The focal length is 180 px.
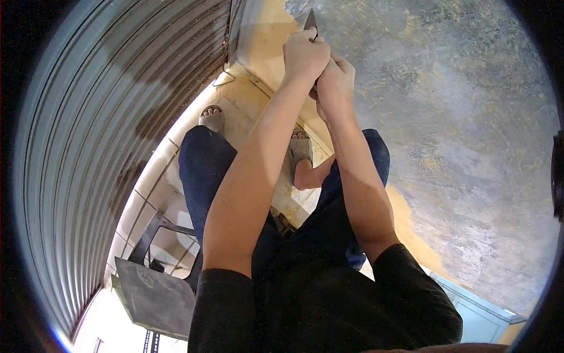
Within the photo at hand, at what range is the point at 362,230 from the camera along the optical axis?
31.9 centimetres

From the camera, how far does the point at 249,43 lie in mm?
501

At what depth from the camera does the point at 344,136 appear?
25.5cm

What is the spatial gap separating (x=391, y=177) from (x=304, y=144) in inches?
15.19

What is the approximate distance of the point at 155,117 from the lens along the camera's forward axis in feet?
1.488

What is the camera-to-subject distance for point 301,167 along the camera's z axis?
28.86 inches

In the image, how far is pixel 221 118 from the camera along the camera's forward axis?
663mm

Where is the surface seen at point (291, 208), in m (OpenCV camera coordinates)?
(0.009, 0.152, 0.860)

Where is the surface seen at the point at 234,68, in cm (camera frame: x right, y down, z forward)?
(-24.0, -47.6, 66.9)

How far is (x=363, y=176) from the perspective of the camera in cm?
27.6

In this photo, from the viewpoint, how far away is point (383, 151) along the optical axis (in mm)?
345

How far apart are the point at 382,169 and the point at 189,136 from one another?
1.199 ft

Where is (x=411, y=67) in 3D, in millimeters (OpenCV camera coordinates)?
(226, -202, 229)

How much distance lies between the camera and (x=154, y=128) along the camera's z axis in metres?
0.501

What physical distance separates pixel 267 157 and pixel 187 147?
13.3 centimetres
